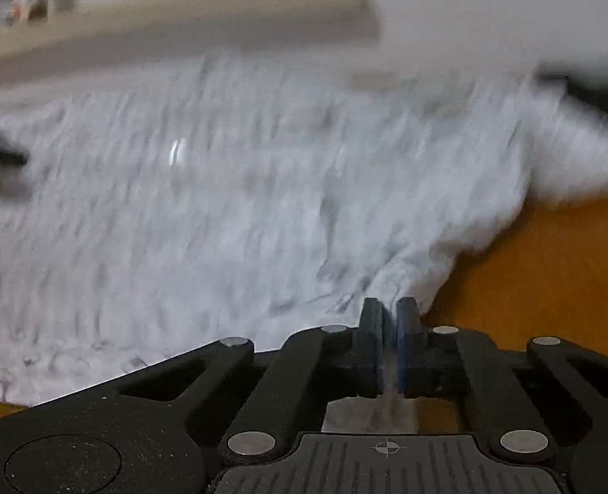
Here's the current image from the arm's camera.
What distance separates the surface at (110,35) from the camera (millimetres)? Answer in JSON.

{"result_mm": 491}

Tell me the distance from the camera to the surface at (118,121). Measure in millimetres. Answer in JSON.

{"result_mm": 389}

closer to camera: the surface at (123,95) or the wooden table located at (595,279)? Answer in JSON.

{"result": "wooden table located at (595,279)"}

Which one is less deep in the scene, the surface at (515,383) or the surface at (413,344)? Answer in JSON.

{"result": "surface at (515,383)"}

What's the depth of the surface at (299,382) in this frame (millimetres)? Answer in JSON.

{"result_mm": 78}

What's the distance to the surface at (275,414) from the camera position (millimetres)? Answer in JSON.

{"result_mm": 69}

Measure the straight-line distance from the wooden table located at (595,279) to the surface at (118,121). Measure in millimetres. Answer in JSON.

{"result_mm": 393}

